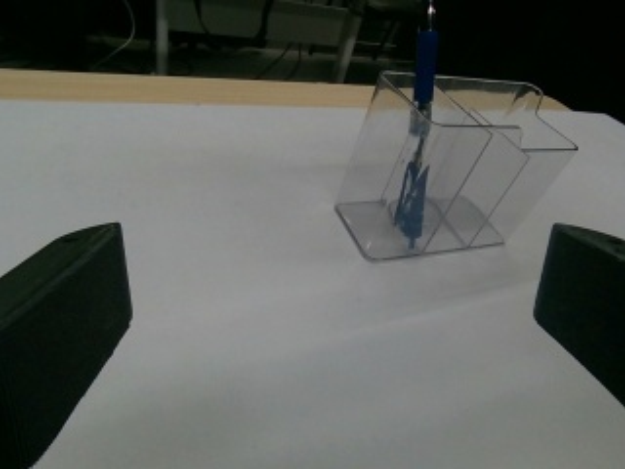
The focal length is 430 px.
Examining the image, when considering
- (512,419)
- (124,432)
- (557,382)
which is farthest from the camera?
(557,382)

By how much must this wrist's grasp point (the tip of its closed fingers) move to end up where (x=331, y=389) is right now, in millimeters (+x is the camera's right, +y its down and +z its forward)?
(1, 72, 91)

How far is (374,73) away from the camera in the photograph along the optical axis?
2.093 meters

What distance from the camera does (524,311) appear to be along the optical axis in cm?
27.4

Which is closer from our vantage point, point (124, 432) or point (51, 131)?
point (124, 432)

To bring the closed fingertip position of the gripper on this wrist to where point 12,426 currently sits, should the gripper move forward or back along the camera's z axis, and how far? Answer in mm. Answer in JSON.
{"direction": "back", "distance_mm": 55}

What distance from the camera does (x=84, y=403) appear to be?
173mm

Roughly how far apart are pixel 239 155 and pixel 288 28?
1367 millimetres

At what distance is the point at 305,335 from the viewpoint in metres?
0.222

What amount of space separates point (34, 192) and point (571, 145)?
1.094 ft

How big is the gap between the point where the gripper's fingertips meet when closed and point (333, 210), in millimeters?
194

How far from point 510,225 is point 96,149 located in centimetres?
29.8

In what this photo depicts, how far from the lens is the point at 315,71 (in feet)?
6.392

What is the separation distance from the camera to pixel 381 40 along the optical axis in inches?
83.85

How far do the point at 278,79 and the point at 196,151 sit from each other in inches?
63.61

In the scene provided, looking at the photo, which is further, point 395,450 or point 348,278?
point 348,278

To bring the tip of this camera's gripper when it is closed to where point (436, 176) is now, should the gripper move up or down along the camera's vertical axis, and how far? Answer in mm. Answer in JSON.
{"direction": "up", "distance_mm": 34}

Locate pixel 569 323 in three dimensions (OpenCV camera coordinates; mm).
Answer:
(56, 19, 93)

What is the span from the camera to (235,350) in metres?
0.206

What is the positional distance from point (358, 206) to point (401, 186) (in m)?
0.048

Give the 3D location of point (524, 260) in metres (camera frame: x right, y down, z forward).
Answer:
(0.156, 0.019, 0.314)

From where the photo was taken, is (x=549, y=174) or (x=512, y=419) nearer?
(x=512, y=419)

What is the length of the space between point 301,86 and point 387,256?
11.12 inches

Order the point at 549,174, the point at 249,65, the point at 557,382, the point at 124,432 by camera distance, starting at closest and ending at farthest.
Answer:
the point at 124,432
the point at 557,382
the point at 549,174
the point at 249,65

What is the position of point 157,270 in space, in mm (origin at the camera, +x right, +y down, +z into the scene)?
(-85, 20, 230)

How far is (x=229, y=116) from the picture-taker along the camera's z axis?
36.7 centimetres

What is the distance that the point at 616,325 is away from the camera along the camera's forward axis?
0.269 feet
